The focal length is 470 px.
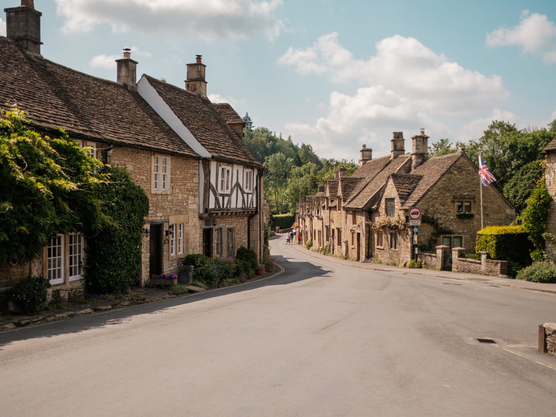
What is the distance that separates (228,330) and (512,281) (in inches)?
699

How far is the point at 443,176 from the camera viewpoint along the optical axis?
3182 cm

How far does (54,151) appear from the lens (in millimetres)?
12148

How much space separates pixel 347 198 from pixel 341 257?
18.2ft

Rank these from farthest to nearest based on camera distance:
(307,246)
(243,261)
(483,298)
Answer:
1. (307,246)
2. (243,261)
3. (483,298)

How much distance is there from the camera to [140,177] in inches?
708

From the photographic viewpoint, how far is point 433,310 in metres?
14.4

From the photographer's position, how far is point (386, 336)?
10.4 metres

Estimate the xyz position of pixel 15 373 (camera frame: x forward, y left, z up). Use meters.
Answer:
(7.03, 4.03, -2.53)

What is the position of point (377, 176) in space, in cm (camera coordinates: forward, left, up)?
(4413, -935, 306)

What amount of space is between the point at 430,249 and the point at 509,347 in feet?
72.3

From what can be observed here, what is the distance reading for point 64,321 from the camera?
1170 cm

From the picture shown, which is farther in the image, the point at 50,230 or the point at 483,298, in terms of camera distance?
the point at 483,298

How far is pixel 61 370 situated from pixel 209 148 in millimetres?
16370

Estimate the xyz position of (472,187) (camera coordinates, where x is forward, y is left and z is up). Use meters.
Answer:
(32.81, -13.51, 1.45)

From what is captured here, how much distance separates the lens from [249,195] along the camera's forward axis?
26.7m

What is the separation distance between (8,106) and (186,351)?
9.61 metres

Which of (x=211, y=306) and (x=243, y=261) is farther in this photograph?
(x=243, y=261)

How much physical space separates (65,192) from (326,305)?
8.43 m

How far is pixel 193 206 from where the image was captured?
71.3ft

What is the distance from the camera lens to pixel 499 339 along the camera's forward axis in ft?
34.9

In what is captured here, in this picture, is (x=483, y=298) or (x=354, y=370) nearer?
(x=354, y=370)

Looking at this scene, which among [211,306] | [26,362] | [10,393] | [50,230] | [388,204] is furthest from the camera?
[388,204]
